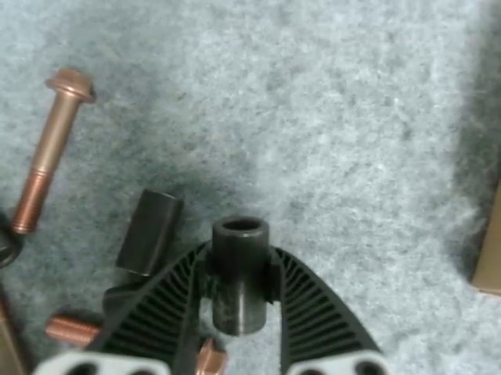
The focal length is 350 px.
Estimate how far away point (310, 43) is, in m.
0.17
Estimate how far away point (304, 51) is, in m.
0.17
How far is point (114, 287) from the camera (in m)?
0.15
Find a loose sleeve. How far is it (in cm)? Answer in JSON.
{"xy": [149, 233], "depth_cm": 13.9}
